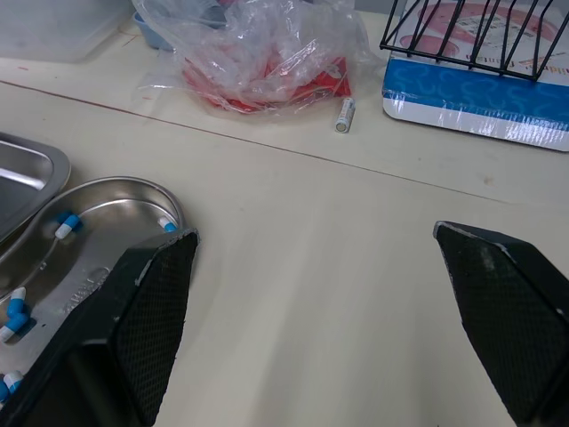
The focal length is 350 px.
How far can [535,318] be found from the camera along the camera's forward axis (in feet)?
0.21

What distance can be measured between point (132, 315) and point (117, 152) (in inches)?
11.69

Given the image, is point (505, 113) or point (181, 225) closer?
point (181, 225)

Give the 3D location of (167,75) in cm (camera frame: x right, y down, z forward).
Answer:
(-14.3, -17.0, 42.1)

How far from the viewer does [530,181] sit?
12.05 inches

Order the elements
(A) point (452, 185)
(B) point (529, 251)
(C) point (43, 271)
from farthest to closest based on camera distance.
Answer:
1. (A) point (452, 185)
2. (C) point (43, 271)
3. (B) point (529, 251)

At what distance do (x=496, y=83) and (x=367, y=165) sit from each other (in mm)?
163

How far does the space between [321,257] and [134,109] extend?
26.4 centimetres

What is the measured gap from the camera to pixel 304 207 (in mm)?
277

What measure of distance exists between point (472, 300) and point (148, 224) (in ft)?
0.75

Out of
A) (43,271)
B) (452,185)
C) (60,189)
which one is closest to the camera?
(43,271)

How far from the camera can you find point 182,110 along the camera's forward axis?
369 mm

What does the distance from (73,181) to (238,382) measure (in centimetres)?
21.9

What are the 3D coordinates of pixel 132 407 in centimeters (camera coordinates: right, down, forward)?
(-2.7, 3.5, 6.2)

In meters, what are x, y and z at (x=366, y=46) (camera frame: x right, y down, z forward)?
(0.088, -0.181, 0.372)

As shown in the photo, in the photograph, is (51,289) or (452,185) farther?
(452,185)

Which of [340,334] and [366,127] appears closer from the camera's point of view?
[340,334]

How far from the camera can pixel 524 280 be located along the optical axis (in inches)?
2.58

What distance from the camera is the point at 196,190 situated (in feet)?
0.94

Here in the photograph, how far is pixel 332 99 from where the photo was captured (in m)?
0.36

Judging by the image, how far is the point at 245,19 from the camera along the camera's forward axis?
1.013 feet

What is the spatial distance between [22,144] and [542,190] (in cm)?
44.7

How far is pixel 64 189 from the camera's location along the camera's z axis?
282 mm
